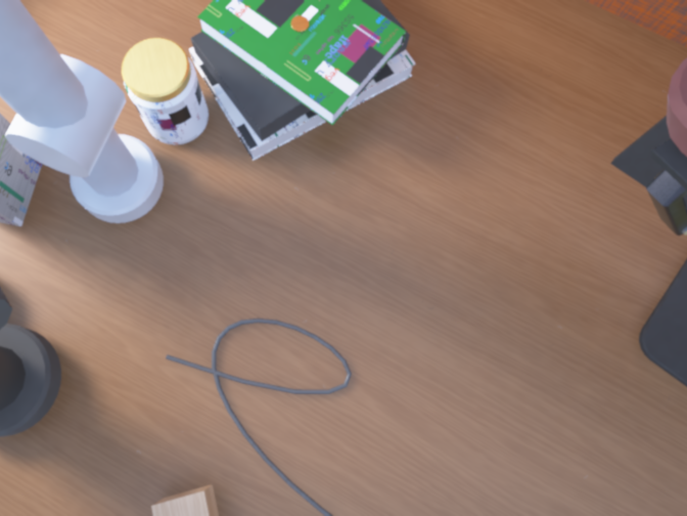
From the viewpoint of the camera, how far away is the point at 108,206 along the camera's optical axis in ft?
2.074

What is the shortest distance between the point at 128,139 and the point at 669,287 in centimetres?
64.1

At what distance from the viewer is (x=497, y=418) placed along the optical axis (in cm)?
63.5

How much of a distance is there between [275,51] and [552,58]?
36.1cm

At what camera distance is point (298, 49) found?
2.105 feet

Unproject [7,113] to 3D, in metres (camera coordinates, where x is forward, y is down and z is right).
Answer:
(0.690, -0.177, -0.412)

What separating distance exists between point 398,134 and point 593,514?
47.0 centimetres

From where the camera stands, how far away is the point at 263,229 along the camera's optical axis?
672 mm

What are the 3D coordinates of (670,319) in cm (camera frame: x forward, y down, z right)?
(66.4, 6.9, 36.3)

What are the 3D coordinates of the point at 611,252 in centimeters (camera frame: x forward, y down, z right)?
(69.1, -0.7, 31.2)

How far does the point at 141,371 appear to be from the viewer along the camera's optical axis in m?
0.623

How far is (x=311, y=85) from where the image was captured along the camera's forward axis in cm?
63.1

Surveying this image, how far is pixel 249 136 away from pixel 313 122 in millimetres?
80

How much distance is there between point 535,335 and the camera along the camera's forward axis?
2.167 feet

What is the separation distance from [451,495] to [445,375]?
123 millimetres

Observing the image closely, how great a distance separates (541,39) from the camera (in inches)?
29.90

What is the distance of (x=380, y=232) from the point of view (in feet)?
2.231
